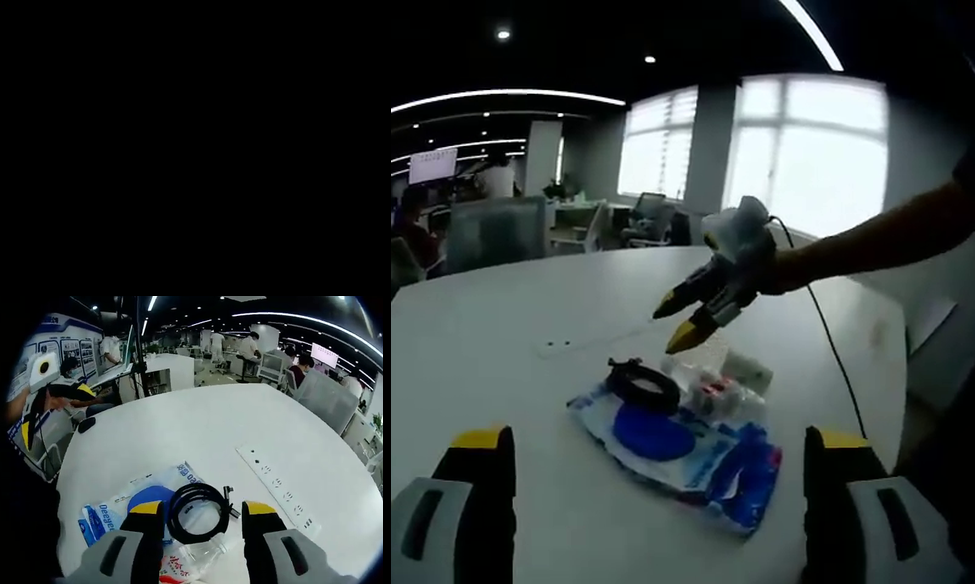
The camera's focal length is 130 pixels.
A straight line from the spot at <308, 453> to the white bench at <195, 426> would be 38.6 centimeters long.
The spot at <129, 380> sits 164.3 centimeters from the camera.
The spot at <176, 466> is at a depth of 26.8 centimeters.
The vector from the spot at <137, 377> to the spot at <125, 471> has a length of 167.1 centimeters.
